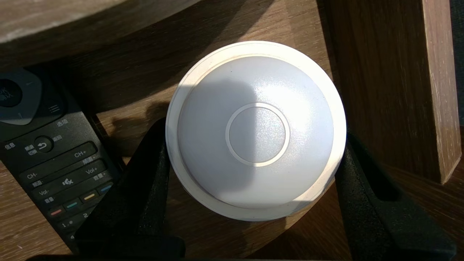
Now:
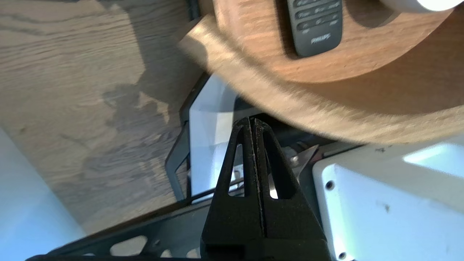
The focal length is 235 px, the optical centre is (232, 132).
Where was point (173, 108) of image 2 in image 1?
hidden
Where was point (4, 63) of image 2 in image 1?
out of view
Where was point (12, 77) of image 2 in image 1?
out of view
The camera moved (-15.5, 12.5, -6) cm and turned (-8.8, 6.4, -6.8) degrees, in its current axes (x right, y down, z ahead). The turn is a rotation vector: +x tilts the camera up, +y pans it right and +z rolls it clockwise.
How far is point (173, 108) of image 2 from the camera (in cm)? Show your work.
Match in image 1: hidden, so can't triangulate
Depth by eye ~ 70.7 cm
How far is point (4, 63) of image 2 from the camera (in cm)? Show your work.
Match in image 1: out of view, so can't triangulate
Depth by eye ~ 56.9 cm
